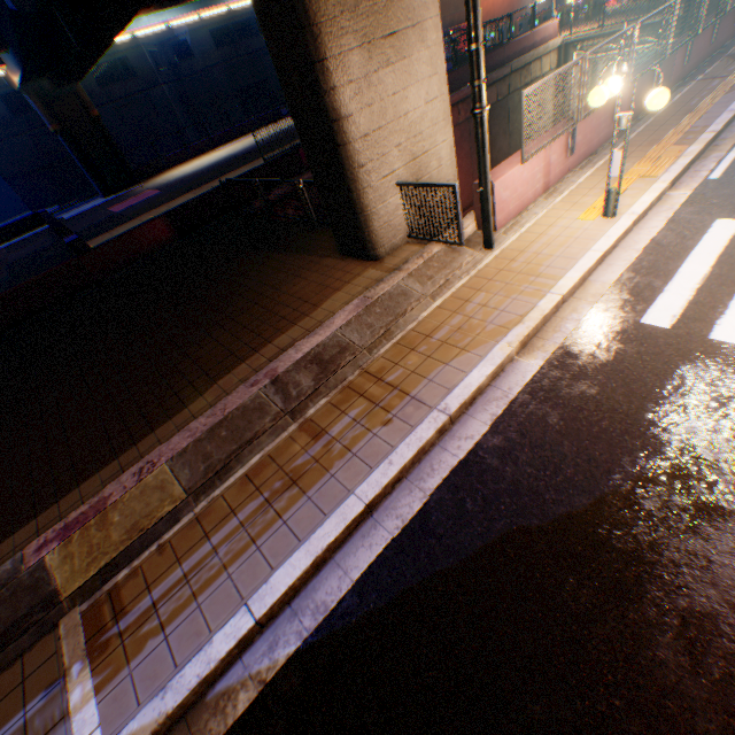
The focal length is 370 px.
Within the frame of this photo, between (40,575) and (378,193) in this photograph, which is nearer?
(40,575)

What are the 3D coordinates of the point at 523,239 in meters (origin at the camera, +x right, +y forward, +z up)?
(3.05, 7.21, 2.51)

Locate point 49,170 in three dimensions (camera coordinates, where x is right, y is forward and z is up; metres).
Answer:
(-31.67, 36.66, 19.65)

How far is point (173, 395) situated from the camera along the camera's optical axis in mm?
6305

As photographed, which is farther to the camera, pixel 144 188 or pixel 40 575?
pixel 144 188

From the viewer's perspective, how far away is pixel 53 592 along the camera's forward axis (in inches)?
166

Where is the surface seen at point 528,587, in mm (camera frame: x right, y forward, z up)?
(1436, 3271, -1958)

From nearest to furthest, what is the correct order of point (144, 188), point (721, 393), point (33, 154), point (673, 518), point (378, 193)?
point (673, 518) < point (721, 393) < point (378, 193) < point (144, 188) < point (33, 154)

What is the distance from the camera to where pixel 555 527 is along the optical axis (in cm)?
356

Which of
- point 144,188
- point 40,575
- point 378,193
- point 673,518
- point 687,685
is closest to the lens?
point 687,685

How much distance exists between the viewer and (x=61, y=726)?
10.8ft

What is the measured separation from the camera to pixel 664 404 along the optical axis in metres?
4.16

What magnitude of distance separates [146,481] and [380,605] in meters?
3.49

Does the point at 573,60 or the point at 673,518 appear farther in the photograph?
the point at 573,60

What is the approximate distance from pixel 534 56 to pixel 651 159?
66.5ft

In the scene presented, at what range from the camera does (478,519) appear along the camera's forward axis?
12.5 feet

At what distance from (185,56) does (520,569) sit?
174 ft

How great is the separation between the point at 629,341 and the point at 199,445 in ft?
20.0

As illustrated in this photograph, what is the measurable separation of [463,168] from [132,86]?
3465 cm

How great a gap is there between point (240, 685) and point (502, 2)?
143 feet

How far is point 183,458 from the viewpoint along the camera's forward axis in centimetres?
509

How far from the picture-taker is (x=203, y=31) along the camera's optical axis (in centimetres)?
3728

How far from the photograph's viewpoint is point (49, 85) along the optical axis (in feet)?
72.1
